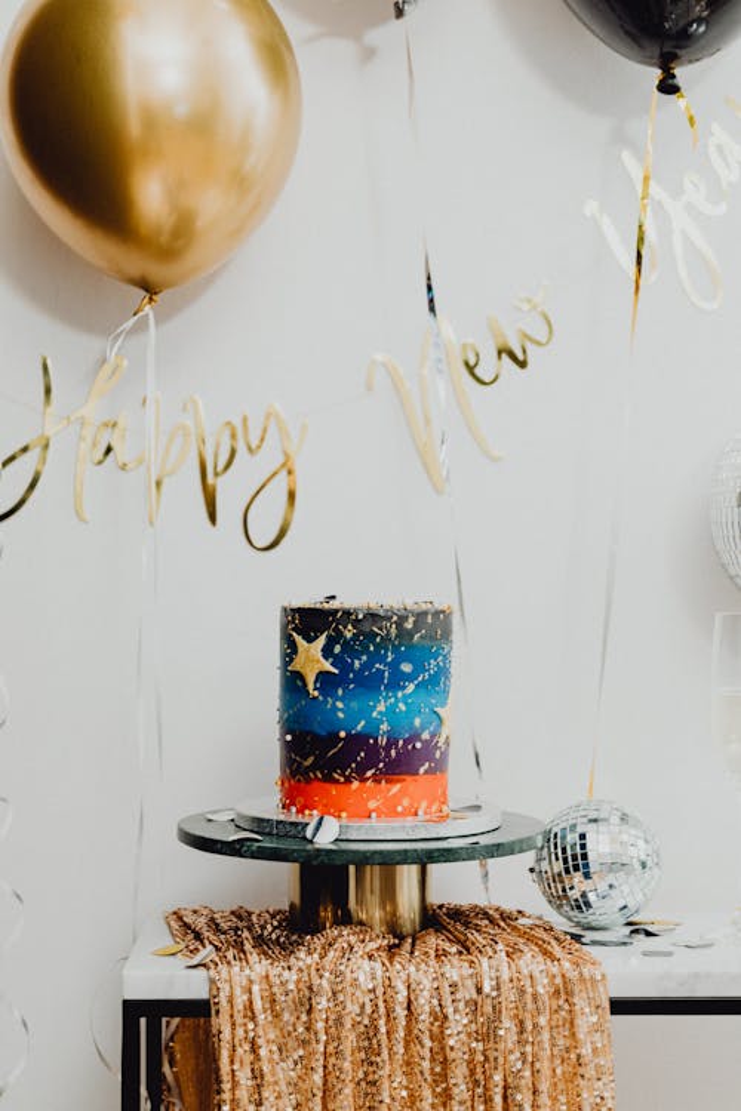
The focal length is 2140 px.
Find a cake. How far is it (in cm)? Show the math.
Pixel: (365, 711)
Edge pixels: (365, 605), (365, 818)
Size in the image = 818 − 605 = 213 px
True size ≈ 17.4 cm
Distance from the camera = focal length × true size / size in the image = 2140 × 17.4 / 213 = 174.8 cm
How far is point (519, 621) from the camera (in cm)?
204.2
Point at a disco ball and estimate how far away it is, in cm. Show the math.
Pixel: (596, 864)
Edge pixels: (560, 812), (632, 916)
Size in the image = √((632 − 560)² + (916 − 812)²) = 126 px
True size ≈ 10.6 cm
Distance from the camera = focal length × true size / size in the image = 2140 × 10.6 / 126 = 180.0 cm
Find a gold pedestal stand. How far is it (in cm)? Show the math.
Pixel: (359, 896)
Edge pixels: (291, 896), (426, 896)
Size in the image = 426 − 291 = 135 px
True size ≈ 11.1 cm
Distance from the camera = focal length × true size / size in the image = 2140 × 11.1 / 135 = 176.0 cm
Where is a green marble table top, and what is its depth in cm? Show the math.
Pixel: (362, 851)
Edge pixels: (178, 839), (534, 845)
Size in the image = √((534 − 178)² + (845 − 839)²) = 356 px
True size ≈ 28.1 cm
Distance from the camera = focal length × true size / size in the image = 2140 × 28.1 / 356 = 168.9 cm
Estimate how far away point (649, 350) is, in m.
2.064
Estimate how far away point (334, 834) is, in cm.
170.5
